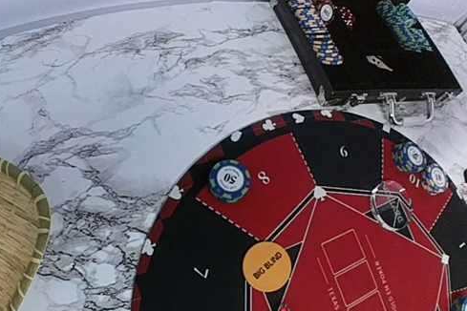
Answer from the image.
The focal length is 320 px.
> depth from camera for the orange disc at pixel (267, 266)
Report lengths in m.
0.30 m
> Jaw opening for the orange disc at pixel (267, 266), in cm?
5 cm
